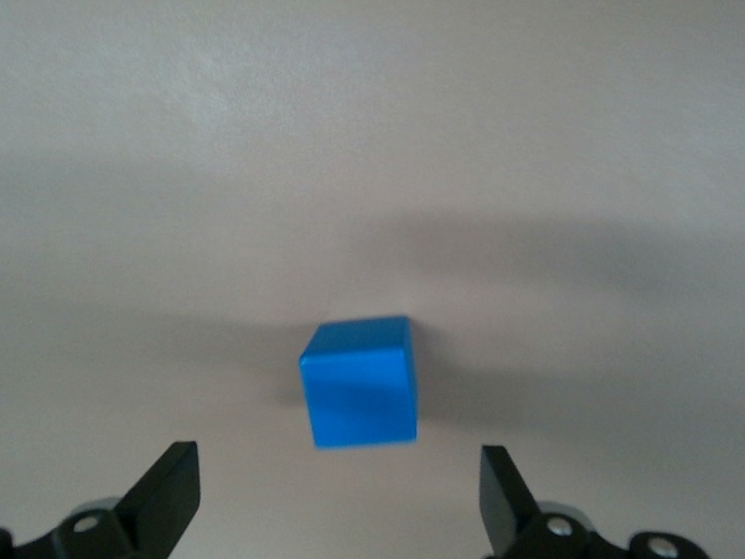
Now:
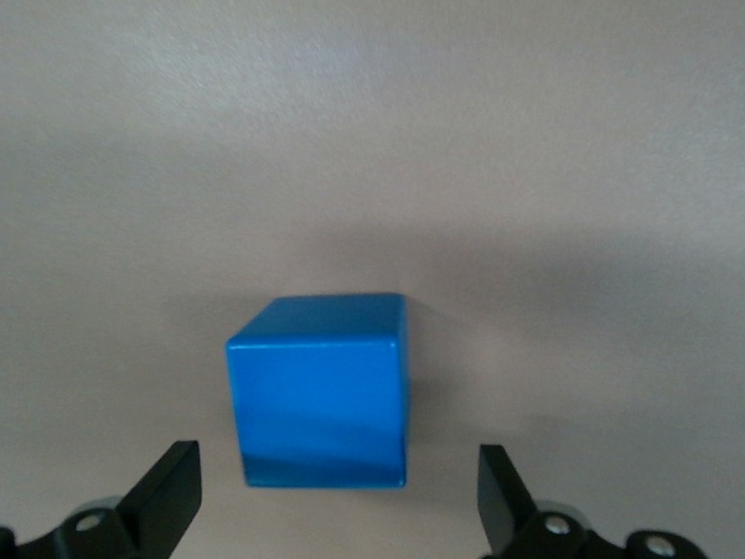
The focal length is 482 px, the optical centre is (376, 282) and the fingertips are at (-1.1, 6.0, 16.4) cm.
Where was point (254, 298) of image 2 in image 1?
[306, 324]
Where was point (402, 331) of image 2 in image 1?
[407, 343]
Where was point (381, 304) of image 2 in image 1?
[392, 324]
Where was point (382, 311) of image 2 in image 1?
[393, 330]
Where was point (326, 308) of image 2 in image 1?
[356, 329]
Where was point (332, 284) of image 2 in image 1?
[356, 310]
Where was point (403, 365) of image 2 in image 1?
[410, 368]
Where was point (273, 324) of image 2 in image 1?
[324, 343]
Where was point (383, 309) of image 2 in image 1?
[394, 328]
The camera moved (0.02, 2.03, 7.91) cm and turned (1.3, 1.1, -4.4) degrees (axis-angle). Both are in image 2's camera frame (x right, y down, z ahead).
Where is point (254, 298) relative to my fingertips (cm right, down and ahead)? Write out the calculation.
Same point in image 1: (306, 324)
Lens distortion: small
With the camera's turn undone = (306, 324) rotated by (-1.3, -1.1, 4.4) degrees = (293, 329)
Disparity in x = 293 - 254 = 39 px
Pixels from centre = 293 - 376 = -83 px
Depth = (focal length · move right - pixels from centre · move ahead) / disparity = (482 · 0.02 - (-83) · 7.91) / 39 = (9.64 - (-656.53)) / 39 = 666.17 / 39 = 17.1 cm
Right of the camera = (x - centre x) · depth / focal length = (254 - 376) · 17.1 / 482 = -4.3 cm
Down from the camera = (y - centre y) · depth / focal length = (298 - 282) · 17.1 / 482 = 0.6 cm
Offset = (right, down, depth) - fingertips = (-4.3, 0.6, 17.1) - (-1.1, 6.0, 16.4) = (-3.2, -5.4, 0.7) cm
Would closing now pinch that exact spot? no
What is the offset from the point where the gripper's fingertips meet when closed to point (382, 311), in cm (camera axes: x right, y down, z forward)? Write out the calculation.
Same point in image 1: (393, 330)
Lens distortion: small
With the camera's turn undone = (393, 330) rotated by (-1.3, -1.1, 4.4) degrees = (380, 342)
Disparity in y = 342 - 311 = 31 px
Pixels from centre = 342 - 282 = 60 px
Depth = (focal length · move down - pixels from centre · move ahead) / disparity = (482 · 2.03 - 60 · 7.91) / 31 = (978.46 - 474.6) / 31 = 503.86 / 31 = 16.3 cm
Right of the camera = (x - centre x) · depth / focal length = (382 - 376) · 16.3 / 482 = 0.2 cm
Down from the camera = (y - centre y) · depth / focal length = (311 - 282) · 16.3 / 482 = 1.0 cm
Offset = (right, down, depth) - fingertips = (0.2, 1.0, 16.3) - (-1.1, 6.0, 16.4) = (1.3, -5.0, -0.1) cm
Would closing now pinch that exact spot? no
